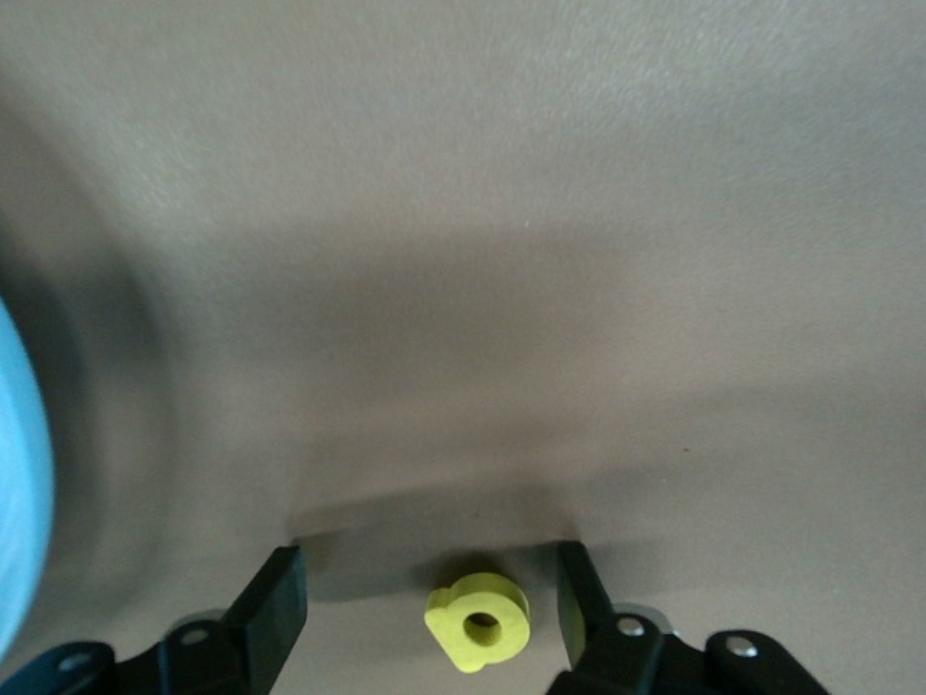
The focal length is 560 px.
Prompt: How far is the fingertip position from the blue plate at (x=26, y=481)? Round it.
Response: About 0.10 m straight-line.

